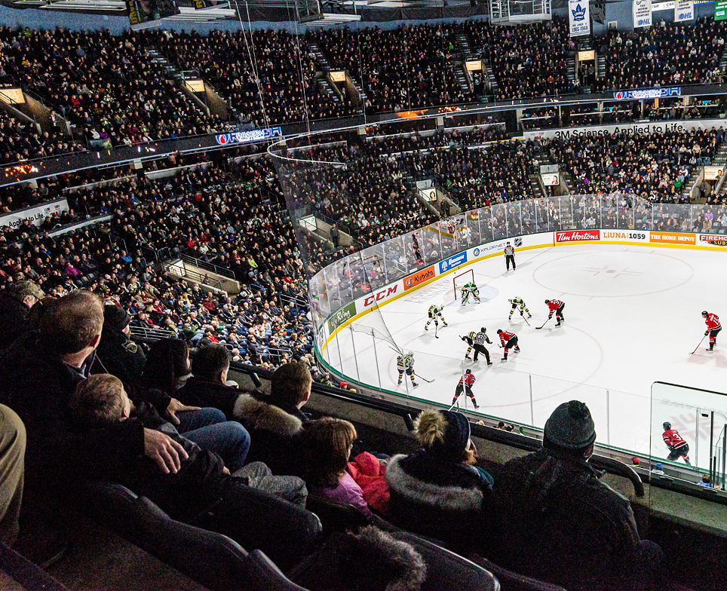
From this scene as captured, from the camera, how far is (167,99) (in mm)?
23891

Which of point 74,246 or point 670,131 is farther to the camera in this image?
point 670,131

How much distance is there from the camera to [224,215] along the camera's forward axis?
74.0 ft

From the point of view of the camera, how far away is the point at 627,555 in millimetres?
2223

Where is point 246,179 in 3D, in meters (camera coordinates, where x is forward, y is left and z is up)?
(26.48, 5.23, 5.17)

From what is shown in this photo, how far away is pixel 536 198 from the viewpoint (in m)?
26.2

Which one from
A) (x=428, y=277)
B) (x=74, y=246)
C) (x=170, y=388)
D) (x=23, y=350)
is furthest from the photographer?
(x=428, y=277)

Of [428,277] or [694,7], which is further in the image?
[694,7]

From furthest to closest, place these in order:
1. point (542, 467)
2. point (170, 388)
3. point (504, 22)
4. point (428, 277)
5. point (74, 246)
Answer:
1. point (504, 22)
2. point (428, 277)
3. point (74, 246)
4. point (170, 388)
5. point (542, 467)

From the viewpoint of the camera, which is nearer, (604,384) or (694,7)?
(604,384)

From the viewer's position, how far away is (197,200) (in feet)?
76.3

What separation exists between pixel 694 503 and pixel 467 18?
126 feet

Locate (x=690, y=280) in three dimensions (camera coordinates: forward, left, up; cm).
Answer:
(1977, -1089, 49)

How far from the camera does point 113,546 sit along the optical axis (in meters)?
2.24

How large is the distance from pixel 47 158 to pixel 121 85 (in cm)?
566

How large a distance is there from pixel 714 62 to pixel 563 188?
414 inches

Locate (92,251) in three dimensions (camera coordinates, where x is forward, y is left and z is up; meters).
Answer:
(17.48, 7.99, 1.30)

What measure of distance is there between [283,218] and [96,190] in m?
6.92

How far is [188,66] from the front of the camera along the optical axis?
85.3ft

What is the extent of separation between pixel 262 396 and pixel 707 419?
3.00 meters

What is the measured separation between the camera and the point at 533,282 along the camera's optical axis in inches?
843

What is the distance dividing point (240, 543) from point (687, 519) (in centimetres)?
212

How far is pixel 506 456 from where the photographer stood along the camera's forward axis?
11.9 feet
